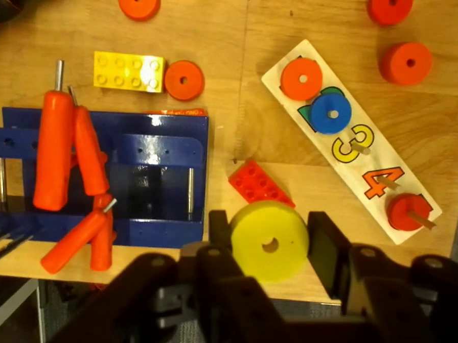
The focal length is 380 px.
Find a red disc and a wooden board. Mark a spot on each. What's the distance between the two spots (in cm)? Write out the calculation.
Red disc: at (405, 203), depth ~ 35.4 cm
Wooden board: at (360, 167), depth ~ 36.2 cm
Difference in the image plane ~ 5.2 cm
Depth difference = 36.2 - 35.4 = 0.8 cm
Total distance = sqrt(difference in the image plane**2 + depth difference**2) = sqrt(5.2**2 + 0.8**2) = 5.3 cm
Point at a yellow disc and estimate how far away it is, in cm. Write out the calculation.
Pixel: (269, 228)
Edge pixels: (266, 200), (273, 281)
Size in pixels = sqrt((273 - 266)**2 + (281 - 200)**2) = 81 px
True size ~ 3.7 cm
Depth = focal length * true size / size in pixels = 380 * 3.7 / 81 = 17.4 cm
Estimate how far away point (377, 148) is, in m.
0.357
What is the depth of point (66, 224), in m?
0.317
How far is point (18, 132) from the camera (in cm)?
29.7
